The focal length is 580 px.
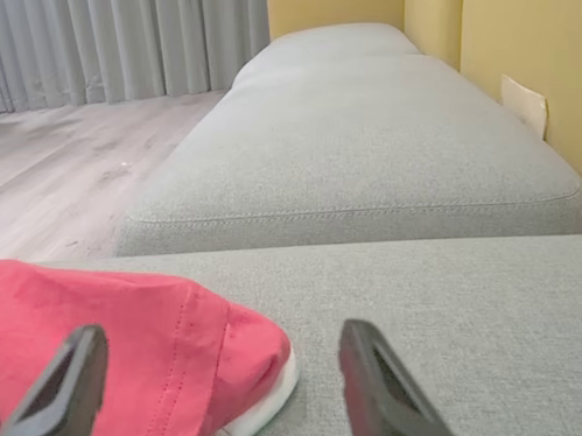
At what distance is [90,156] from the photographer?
97.24 inches

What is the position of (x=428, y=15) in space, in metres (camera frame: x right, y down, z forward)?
(0.408, -0.606, 1.903)

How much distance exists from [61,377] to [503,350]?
25.5 centimetres

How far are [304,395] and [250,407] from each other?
0.04 m

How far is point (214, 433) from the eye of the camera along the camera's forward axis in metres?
0.23

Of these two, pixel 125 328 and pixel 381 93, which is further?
pixel 381 93

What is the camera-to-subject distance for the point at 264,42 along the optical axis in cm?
377.9

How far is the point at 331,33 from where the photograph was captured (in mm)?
2413

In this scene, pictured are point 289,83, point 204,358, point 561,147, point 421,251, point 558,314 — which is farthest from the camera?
point 289,83

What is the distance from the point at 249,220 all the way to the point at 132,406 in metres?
0.46

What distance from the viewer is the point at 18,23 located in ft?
12.36

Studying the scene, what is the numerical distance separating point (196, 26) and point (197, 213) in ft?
10.99

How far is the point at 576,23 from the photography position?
2.677 ft

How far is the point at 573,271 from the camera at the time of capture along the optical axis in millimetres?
381

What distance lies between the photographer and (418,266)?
400mm

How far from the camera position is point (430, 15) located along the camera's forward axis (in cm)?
185.4

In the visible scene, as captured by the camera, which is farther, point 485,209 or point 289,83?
point 289,83

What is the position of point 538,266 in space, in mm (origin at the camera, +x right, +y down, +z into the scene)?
(157, 32, 390)

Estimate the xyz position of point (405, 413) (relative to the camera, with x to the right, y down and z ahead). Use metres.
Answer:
(0.016, 0.028, 0.083)

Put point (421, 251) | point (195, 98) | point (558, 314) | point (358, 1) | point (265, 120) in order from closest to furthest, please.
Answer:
point (558, 314), point (421, 251), point (265, 120), point (358, 1), point (195, 98)

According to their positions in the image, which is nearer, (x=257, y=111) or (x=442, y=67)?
(x=257, y=111)

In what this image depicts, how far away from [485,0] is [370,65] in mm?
264

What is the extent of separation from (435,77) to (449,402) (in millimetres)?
1048
